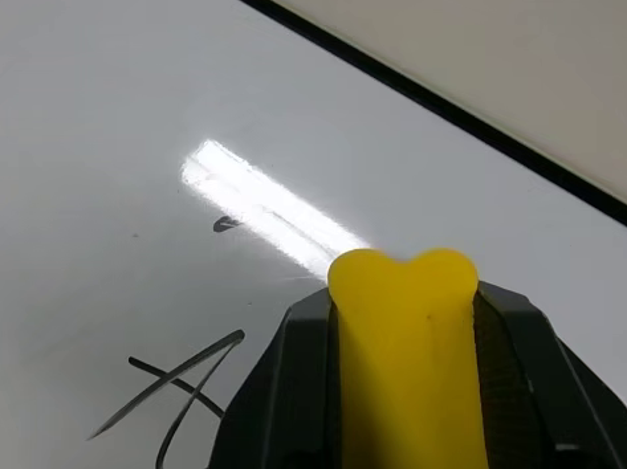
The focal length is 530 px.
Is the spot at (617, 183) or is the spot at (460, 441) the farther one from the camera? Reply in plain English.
That would be the spot at (617, 183).
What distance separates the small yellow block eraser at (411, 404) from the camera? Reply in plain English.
Close to 3.3 inches.
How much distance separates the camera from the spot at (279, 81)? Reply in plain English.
It's about 5.7 inches away.
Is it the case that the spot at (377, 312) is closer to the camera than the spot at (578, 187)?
yes
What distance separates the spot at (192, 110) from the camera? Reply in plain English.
The camera is 5.8 inches from the spot at (192, 110).
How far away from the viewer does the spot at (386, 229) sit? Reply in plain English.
I'd say 5.1 inches.
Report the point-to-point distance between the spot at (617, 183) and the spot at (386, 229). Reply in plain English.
Around 2.3 inches, point to point.
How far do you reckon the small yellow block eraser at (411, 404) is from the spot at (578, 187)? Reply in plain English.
They're about 3.0 inches apart.
